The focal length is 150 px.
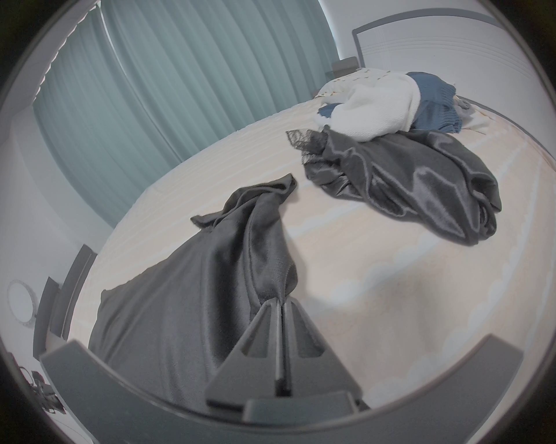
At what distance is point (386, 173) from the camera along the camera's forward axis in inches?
4.64

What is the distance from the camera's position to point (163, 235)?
0.269m

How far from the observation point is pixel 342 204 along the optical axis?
155mm

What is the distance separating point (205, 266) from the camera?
0.402ft

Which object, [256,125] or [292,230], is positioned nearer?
[292,230]

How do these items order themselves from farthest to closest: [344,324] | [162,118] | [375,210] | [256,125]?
[162,118], [256,125], [375,210], [344,324]

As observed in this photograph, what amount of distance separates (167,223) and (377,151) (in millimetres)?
406

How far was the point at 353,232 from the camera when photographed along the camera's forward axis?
12.9 cm

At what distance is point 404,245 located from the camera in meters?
0.102

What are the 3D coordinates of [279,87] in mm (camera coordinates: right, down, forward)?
(17, -1113, 977)

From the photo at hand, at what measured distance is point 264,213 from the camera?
0.496 ft

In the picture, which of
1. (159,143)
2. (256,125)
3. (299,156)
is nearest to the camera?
(299,156)

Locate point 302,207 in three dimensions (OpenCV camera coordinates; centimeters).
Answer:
(2.8, -1.7, 17.3)

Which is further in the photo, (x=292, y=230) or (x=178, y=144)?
(x=178, y=144)

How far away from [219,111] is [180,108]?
0.346 m

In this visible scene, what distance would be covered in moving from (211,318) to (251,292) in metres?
0.038

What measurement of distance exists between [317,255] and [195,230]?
19.8 cm

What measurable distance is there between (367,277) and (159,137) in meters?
1.685

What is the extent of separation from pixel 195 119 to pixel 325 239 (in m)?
1.461

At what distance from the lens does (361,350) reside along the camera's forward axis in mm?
69

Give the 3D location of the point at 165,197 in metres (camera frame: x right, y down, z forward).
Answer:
(-0.412, -0.089, 0.468)

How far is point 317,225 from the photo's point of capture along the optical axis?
149 mm

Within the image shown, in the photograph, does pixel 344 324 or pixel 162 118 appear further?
pixel 162 118
